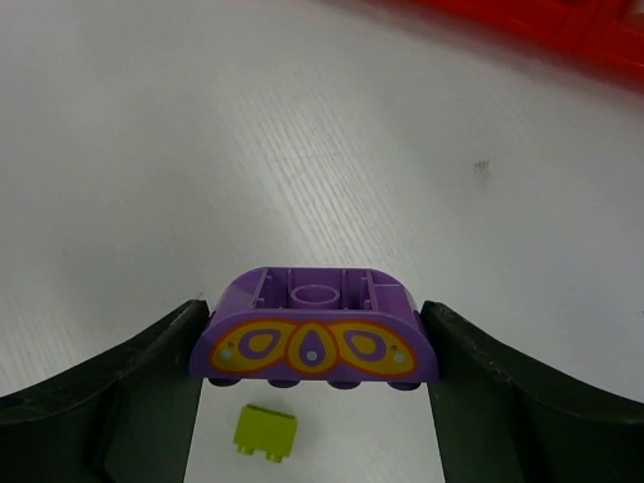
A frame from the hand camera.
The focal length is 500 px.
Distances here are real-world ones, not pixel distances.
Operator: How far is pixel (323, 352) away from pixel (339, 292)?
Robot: 21 millimetres.
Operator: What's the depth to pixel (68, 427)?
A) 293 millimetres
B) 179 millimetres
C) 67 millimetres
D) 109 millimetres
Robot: C) 67 millimetres
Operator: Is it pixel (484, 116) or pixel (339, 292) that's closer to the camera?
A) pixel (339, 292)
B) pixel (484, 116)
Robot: A) pixel (339, 292)
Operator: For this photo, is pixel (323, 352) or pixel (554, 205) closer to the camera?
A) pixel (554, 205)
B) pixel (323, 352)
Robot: B) pixel (323, 352)
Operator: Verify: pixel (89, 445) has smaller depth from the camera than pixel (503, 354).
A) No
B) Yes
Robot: B) Yes
